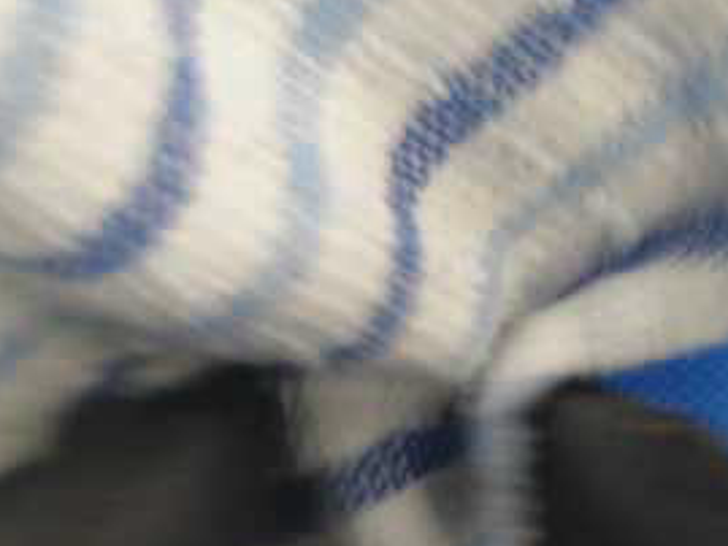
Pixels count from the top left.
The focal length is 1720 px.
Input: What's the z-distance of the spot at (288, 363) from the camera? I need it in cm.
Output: 19.4 cm
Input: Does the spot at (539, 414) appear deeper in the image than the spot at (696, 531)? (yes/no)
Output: Yes
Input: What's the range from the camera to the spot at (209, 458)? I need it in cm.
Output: 13.3 cm
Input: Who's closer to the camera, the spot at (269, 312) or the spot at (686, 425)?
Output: The spot at (686, 425)
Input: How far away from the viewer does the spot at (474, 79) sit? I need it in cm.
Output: 20.0 cm
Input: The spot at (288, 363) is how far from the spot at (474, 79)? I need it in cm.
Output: 3.9 cm
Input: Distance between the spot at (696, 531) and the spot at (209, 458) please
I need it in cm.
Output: 4.0 cm
